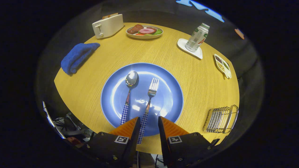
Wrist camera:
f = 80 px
(1) What is the depth separation between point (x=117, y=125) and the bottle at (x=197, y=37), the farther of the two? Round it. Tell me briefly.
Solution: 0.07 metres.
(2) Do you think the white coaster at (x=198, y=54) or the blue plate at (x=173, y=93) is closer to the camera? Tell me briefly.
Solution: Should be the blue plate.
(3) Which is closer to where the photo was taken from, the desk at (x=92, y=70) or point (x=141, y=36)? Tell me briefly.
Solution: It's the desk at (x=92, y=70).
